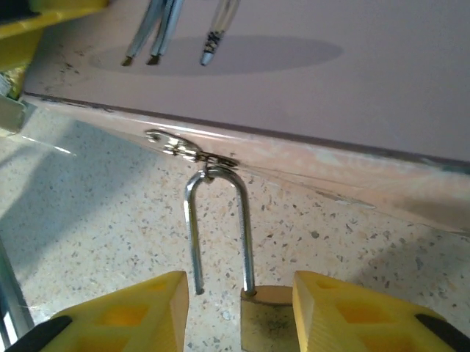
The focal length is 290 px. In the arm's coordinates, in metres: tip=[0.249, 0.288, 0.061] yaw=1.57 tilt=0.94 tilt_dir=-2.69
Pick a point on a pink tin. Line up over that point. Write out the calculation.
Pink tin: pixel (330, 66)
Where the gripper would land: (276, 285)
Offset right in the picture ≈ 0.043 m
Offset up in the picture ≈ 0.041 m
Picture right, in the arm's axes = (cos(yaw), sin(yaw)) = (cos(1.57), sin(1.57)) = (0.001, 1.000)
Picture up, in the arm's axes = (-sin(yaw), cos(yaw)) = (-1.000, 0.001)
Move = offset right * picture right + offset up * picture up = 0.043 * (0.001, 1.000) + 0.041 * (-1.000, 0.001) = (-0.041, 0.043) m
New position = tip + move = (0.249, 0.288) + (-0.041, 0.043) = (0.208, 0.331) m
Length of the move = sqrt((-0.041)^2 + 0.043^2) = 0.059 m
Lined up to begin with (within 0.02 m)? 0.059 >= 0.02, so no
